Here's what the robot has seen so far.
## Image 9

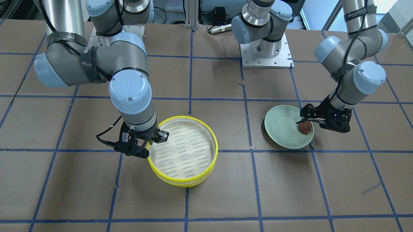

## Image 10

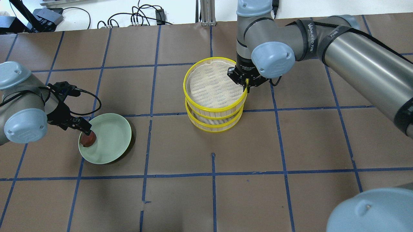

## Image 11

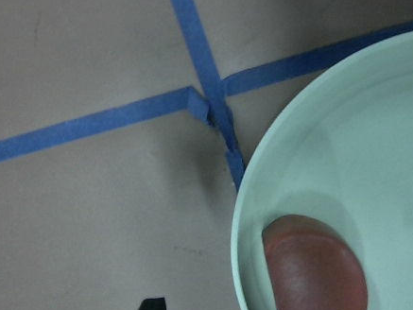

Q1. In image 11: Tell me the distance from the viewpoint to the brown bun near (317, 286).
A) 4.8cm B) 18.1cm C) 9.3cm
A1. B

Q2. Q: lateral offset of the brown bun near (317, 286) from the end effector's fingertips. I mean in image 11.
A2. 1.0cm right

